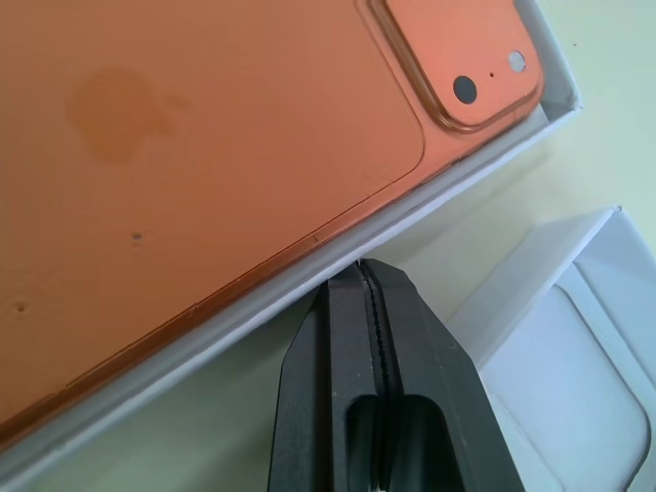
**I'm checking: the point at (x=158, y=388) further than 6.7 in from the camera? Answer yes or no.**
no

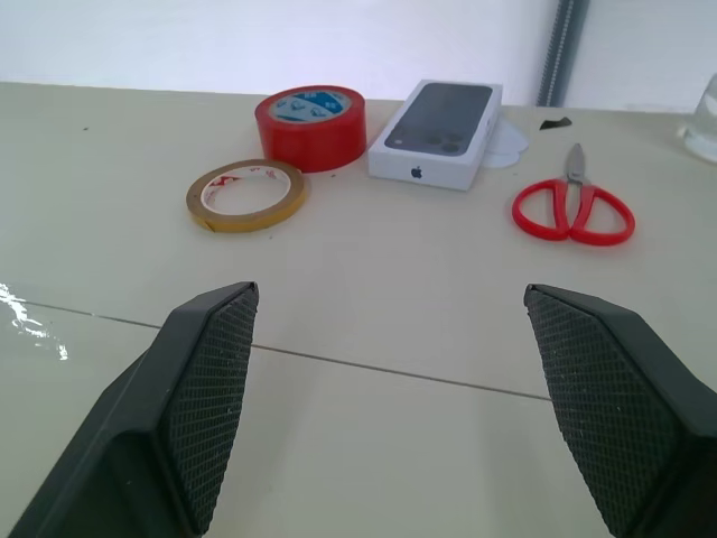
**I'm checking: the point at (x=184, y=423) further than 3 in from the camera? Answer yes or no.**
no

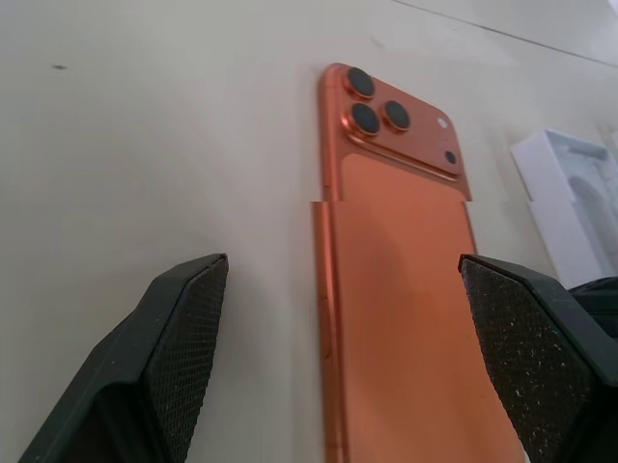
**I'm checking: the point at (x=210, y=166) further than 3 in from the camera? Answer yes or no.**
yes

